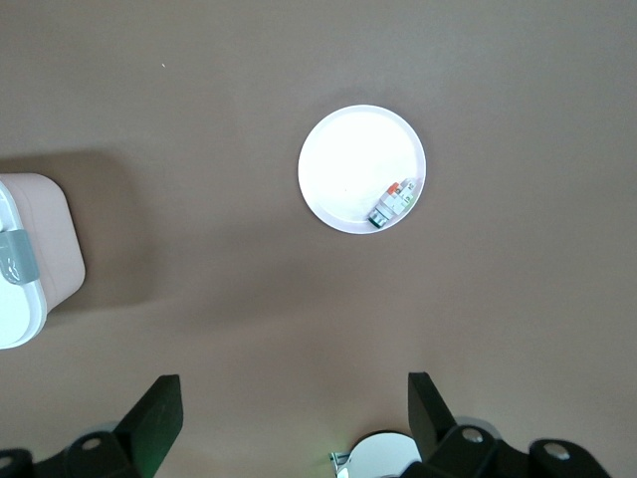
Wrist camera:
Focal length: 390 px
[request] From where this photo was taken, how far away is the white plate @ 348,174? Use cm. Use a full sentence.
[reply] The white plate @ 348,174 lies at roughly 57.3 cm from the camera.
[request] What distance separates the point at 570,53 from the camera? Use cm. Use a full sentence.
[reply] From the lens, the point at 570,53 is about 52.6 cm away.
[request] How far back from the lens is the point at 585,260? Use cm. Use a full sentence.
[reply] The estimated depth of the point at 585,260 from the camera is 59.9 cm.
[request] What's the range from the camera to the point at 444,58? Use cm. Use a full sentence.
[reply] In camera coordinates, the point at 444,58 has a depth of 53.3 cm.
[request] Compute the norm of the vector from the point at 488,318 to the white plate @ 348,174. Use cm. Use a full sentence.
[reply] The straight-line distance between the point at 488,318 and the white plate @ 348,174 is 32.7 cm.
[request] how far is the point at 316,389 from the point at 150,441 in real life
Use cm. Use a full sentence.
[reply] The point at 150,441 and the point at 316,389 sit about 58.2 cm from each other.
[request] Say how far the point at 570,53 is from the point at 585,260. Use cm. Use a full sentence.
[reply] The segment joining the point at 570,53 and the point at 585,260 has a length of 30.7 cm.
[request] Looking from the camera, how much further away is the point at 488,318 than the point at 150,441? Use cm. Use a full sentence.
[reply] The depth gap between the point at 150,441 and the farther point at 488,318 is 50.6 cm.
